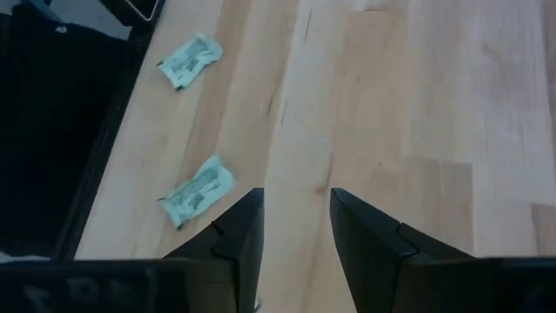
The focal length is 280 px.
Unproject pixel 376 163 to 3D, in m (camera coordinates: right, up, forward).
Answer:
(0.068, -0.006, 0.190)

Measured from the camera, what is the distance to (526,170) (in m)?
0.170

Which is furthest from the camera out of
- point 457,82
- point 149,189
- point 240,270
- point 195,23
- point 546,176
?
point 195,23

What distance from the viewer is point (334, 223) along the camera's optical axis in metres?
0.100

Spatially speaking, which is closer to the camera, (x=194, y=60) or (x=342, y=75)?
(x=342, y=75)

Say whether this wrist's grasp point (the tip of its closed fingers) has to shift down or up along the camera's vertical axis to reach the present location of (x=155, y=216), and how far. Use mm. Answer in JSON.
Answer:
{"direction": "down", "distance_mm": 28}

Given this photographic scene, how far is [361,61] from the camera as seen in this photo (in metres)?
0.216

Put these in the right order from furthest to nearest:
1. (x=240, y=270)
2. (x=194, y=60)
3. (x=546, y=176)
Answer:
(x=194, y=60) → (x=546, y=176) → (x=240, y=270)

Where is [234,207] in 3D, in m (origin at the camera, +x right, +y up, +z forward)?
(-0.013, -0.016, 0.086)

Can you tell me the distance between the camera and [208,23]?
262 millimetres

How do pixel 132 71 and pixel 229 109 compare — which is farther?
pixel 132 71

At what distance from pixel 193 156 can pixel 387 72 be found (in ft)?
0.528

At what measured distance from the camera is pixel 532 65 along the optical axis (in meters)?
0.188

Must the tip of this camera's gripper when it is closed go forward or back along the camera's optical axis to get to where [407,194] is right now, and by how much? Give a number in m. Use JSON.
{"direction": "forward", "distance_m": 0.071}

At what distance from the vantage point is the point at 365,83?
21.0cm

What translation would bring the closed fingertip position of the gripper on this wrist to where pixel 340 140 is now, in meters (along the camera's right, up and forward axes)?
(0.035, 0.029, 0.091)

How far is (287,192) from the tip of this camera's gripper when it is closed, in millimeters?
88

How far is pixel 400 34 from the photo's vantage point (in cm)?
21.6

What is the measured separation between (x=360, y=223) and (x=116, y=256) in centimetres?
20.1

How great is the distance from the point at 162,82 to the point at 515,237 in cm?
28.0

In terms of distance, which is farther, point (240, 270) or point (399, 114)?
point (399, 114)

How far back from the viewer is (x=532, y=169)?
16.9 cm

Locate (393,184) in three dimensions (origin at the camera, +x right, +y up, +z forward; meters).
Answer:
(0.076, -0.019, 0.184)

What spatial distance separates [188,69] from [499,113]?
9.27 inches

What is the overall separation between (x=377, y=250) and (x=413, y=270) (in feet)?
0.047

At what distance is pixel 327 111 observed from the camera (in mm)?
210

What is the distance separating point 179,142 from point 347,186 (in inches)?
5.33
